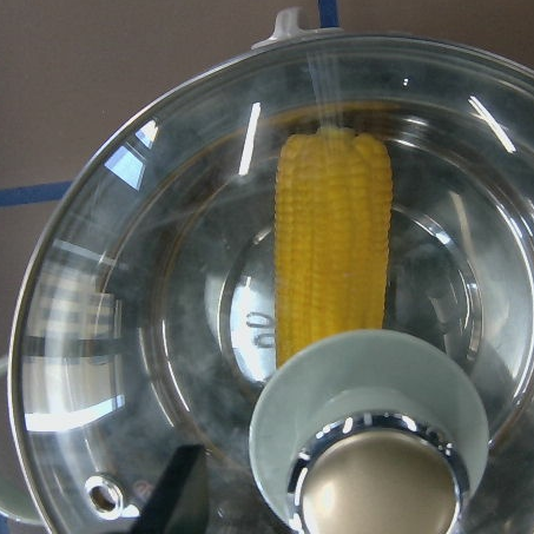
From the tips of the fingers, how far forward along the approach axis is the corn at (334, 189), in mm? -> about 66 mm
